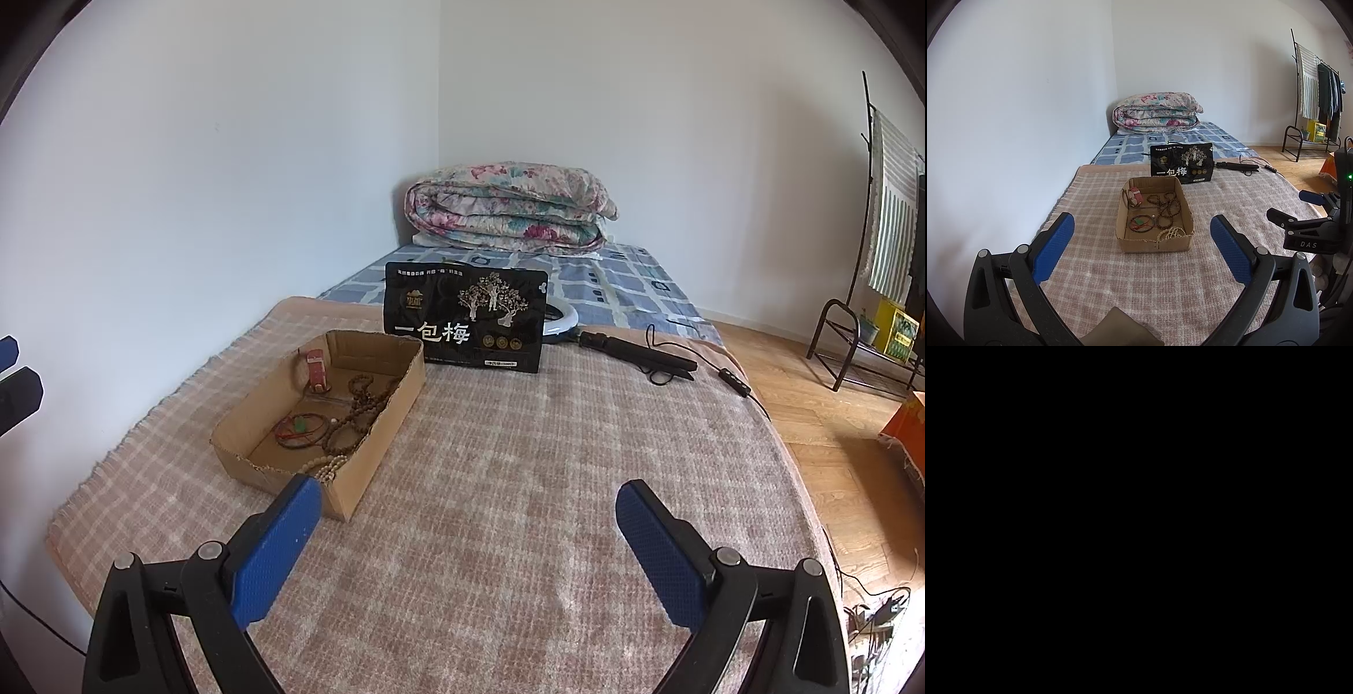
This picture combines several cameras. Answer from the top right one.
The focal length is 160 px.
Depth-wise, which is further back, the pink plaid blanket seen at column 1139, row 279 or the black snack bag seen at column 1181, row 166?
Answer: The black snack bag.
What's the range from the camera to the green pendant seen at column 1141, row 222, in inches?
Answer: 17.2 in.
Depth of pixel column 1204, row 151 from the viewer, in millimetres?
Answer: 570 mm.
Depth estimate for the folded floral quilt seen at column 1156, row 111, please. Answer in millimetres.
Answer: 1268 mm.
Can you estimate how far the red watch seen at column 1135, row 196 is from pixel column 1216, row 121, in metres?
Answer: 1.665 m.
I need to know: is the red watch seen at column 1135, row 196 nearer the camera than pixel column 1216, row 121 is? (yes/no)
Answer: Yes.
